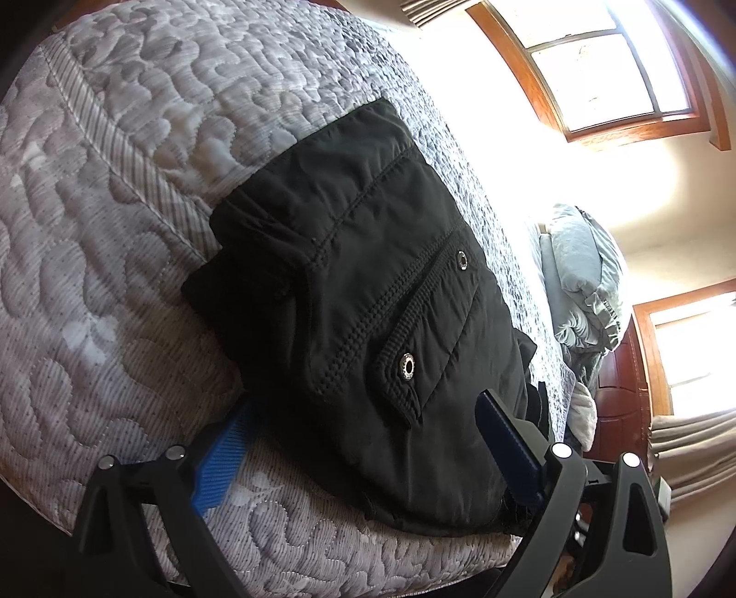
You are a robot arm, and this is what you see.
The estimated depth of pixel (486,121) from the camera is 44 inches.
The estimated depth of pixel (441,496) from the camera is 6 inches.
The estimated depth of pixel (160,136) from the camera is 3 inches.
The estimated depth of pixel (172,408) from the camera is 3 inches.
